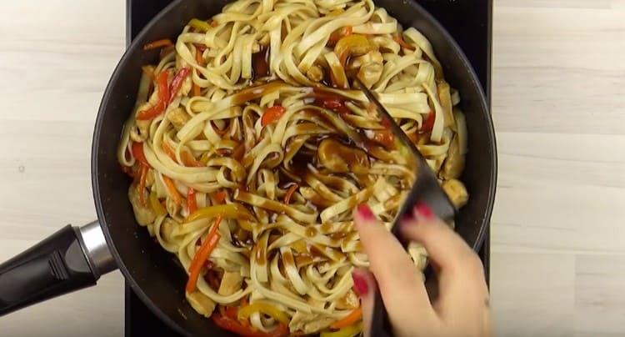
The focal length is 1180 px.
Seen from the camera, the chicken piece @ x=453, y=161 lies at a depth of 33.2 inches.
Measured from the camera, the point at x=117, y=156 is 33.3 inches away.
The distance between the lens and the point at x=287, y=244 is 33.4 inches.
The distance from the camera to the point at x=481, y=196 comes out to 32.2 inches.
Measured in 3D, the distance from the point at x=137, y=57 to the chicken piece @ x=453, y=161 is 9.3 inches.
The point at x=137, y=57 has a depth from the camera of 32.6 inches.
